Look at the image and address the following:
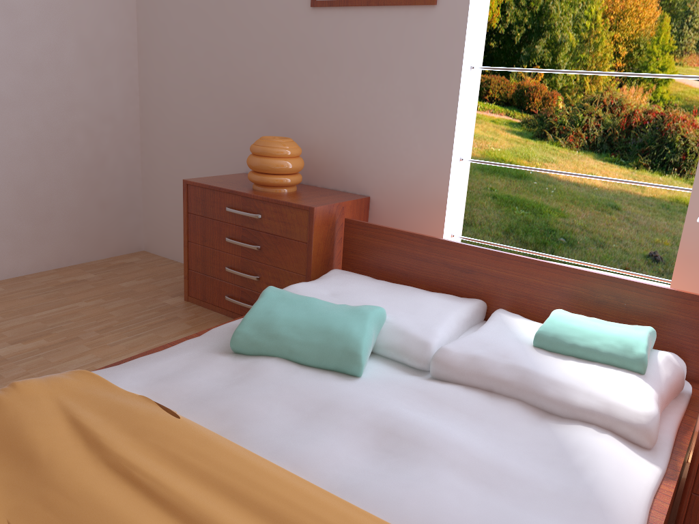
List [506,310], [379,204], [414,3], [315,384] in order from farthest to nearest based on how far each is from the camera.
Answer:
[379,204] > [414,3] > [506,310] > [315,384]

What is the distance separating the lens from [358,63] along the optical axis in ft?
8.84

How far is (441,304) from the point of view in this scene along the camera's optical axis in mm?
2134

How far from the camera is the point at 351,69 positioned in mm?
2719

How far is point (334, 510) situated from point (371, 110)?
1.95 m

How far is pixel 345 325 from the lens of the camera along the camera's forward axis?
1.80 meters

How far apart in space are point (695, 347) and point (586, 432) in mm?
657

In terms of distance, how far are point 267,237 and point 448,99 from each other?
965 millimetres

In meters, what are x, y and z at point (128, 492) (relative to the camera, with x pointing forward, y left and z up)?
(1.16, 0.42, -0.44)

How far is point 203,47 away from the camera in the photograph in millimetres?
3235

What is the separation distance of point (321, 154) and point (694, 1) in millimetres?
2575

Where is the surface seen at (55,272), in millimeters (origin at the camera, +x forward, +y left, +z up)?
(3368, 1635, -59)

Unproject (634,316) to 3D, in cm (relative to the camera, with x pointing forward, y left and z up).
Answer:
(198, -93, -18)

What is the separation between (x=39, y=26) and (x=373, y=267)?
2.14 m

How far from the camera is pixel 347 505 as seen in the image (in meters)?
1.16

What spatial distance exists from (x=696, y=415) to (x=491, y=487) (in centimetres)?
78

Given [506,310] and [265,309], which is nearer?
[265,309]

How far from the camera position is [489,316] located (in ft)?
7.49

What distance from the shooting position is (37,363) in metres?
2.34

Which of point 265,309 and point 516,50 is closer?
point 265,309

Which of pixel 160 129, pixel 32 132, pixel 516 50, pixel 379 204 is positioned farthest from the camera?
pixel 516 50

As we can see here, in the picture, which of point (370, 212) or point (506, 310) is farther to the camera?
point (370, 212)

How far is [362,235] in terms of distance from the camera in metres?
2.55
